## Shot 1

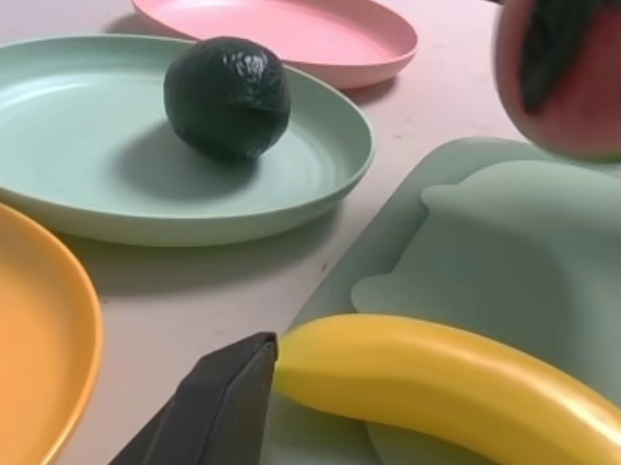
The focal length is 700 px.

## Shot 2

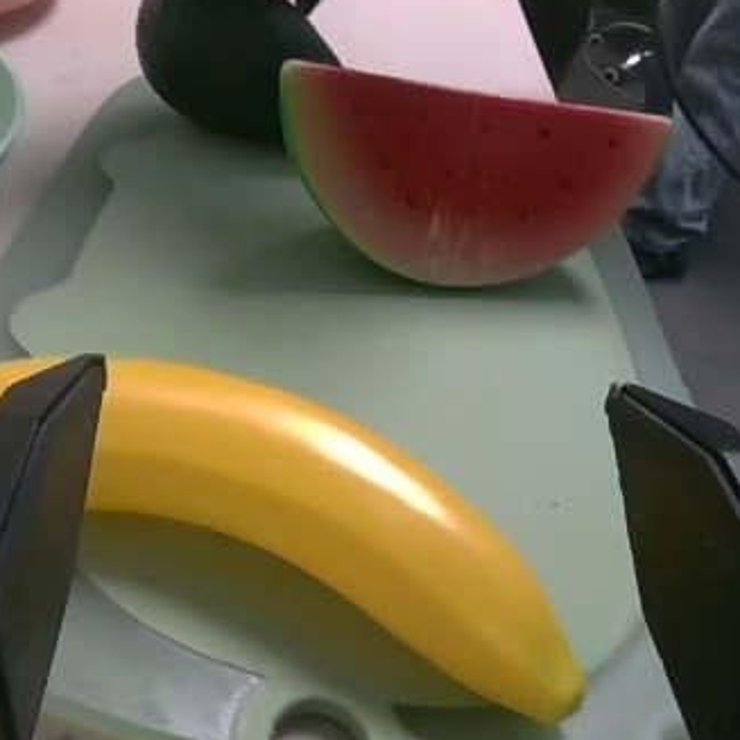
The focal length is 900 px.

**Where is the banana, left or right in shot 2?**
left

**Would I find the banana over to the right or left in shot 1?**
right

